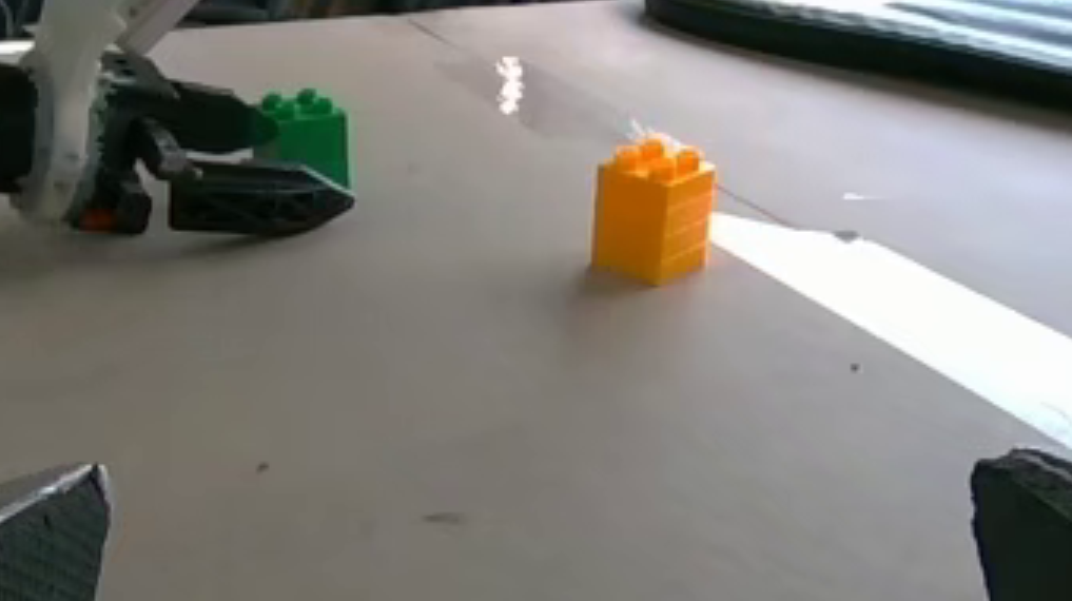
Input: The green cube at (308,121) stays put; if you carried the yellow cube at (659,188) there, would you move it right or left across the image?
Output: Left.
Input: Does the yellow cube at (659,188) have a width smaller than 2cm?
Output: No.
